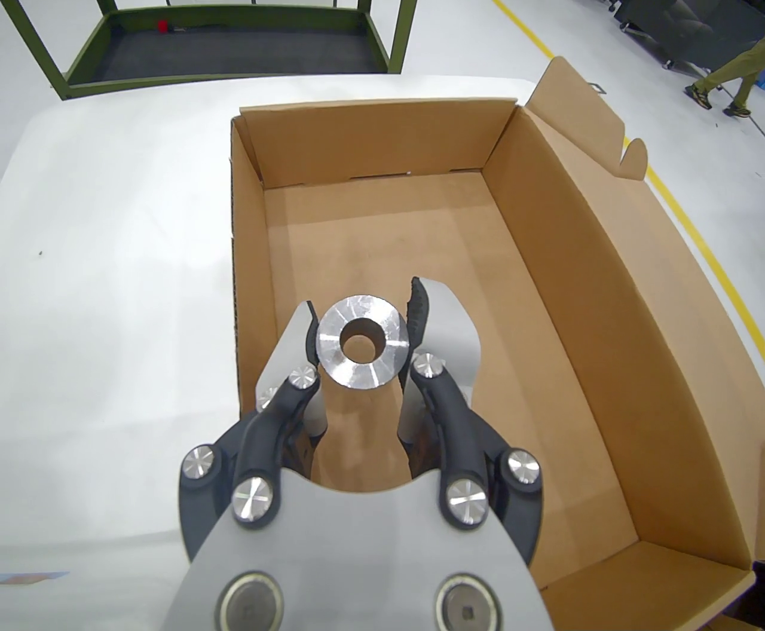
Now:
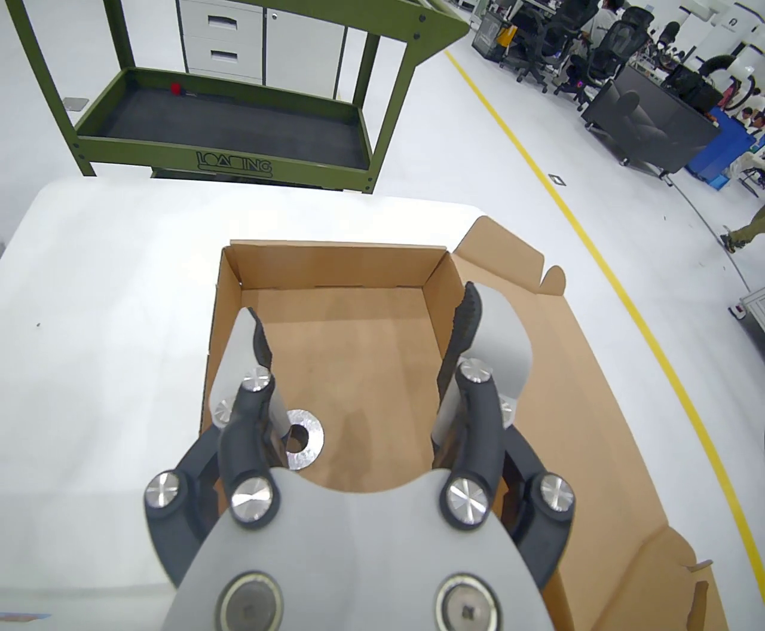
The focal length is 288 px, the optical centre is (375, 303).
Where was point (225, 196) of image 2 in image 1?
[229, 95]
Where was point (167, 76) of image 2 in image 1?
[151, 14]
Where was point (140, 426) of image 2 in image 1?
[168, 348]
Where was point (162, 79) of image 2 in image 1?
[147, 19]
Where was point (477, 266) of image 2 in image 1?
[552, 128]
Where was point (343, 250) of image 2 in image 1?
[384, 110]
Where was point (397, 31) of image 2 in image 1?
out of view
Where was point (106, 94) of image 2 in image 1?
[91, 42]
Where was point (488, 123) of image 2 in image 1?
[510, 32]
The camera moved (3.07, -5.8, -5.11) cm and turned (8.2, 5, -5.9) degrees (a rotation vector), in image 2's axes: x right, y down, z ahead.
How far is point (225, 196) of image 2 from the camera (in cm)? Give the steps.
Match in image 1: (229, 95)
Lens distortion: too large to triangulate
Estimated depth ~ 36.0 cm
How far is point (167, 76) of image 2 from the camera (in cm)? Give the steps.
Match in image 1: (151, 14)
Lens distortion: too large to triangulate
Estimated depth ~ 74.7 cm
